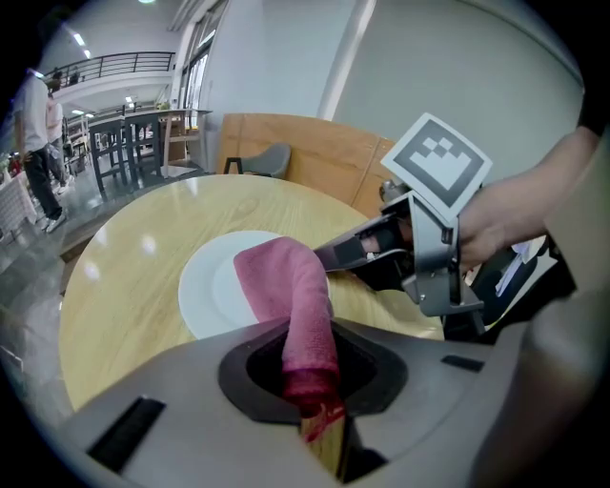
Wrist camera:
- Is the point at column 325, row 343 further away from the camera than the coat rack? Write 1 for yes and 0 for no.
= Not found
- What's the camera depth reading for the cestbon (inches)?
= Not in frame
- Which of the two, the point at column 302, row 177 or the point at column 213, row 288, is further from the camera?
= point at column 302, row 177
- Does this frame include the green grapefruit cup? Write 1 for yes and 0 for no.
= 0
